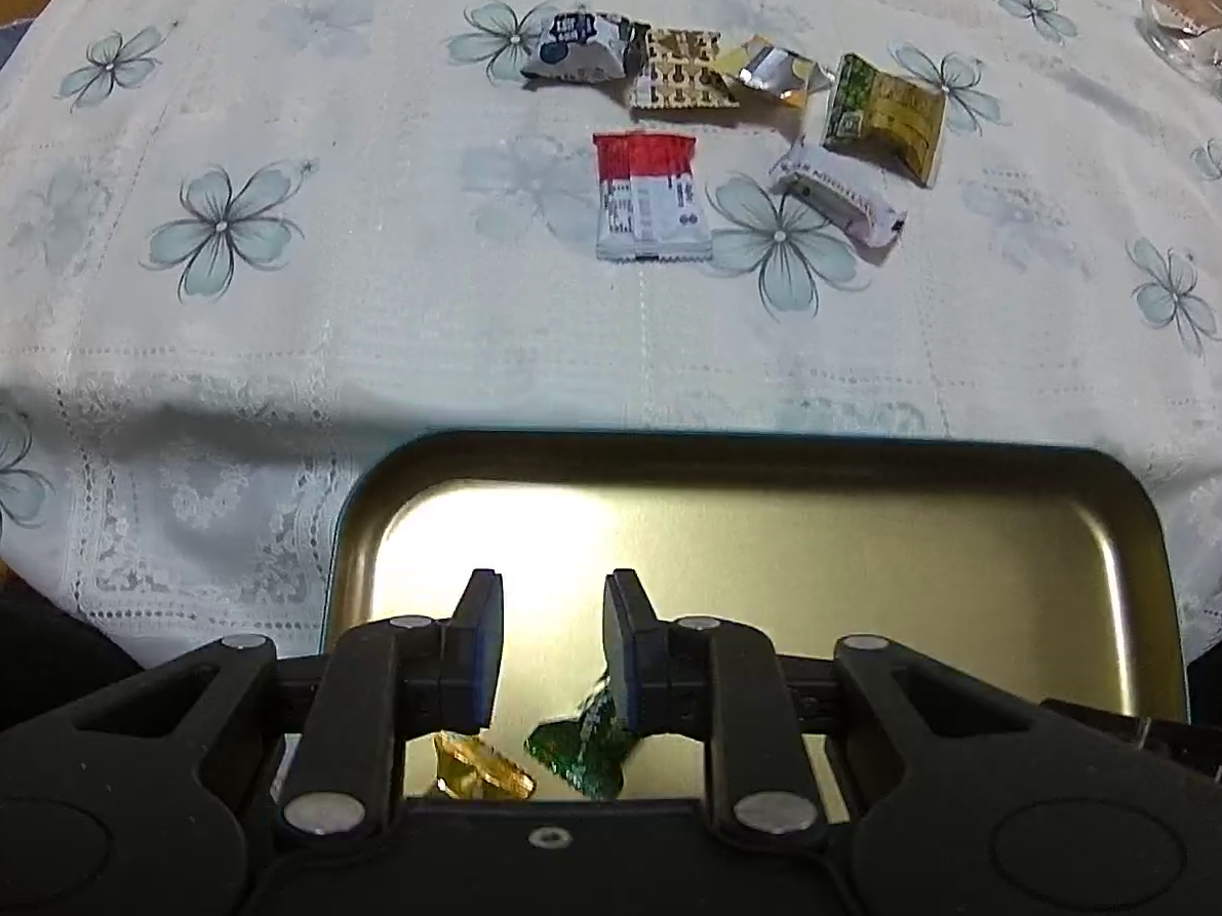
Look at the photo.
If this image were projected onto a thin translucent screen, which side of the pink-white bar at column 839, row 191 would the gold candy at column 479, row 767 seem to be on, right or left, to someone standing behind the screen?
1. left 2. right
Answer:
2.
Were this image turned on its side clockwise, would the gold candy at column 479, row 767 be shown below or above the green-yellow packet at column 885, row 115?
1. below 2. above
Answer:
2.
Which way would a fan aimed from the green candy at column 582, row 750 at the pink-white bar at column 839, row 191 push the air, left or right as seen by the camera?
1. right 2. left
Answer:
1.
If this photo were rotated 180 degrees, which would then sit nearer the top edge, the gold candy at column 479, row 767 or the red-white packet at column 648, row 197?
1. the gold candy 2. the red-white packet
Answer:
1.
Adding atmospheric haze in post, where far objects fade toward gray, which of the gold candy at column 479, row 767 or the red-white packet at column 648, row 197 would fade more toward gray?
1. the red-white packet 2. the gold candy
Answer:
1.
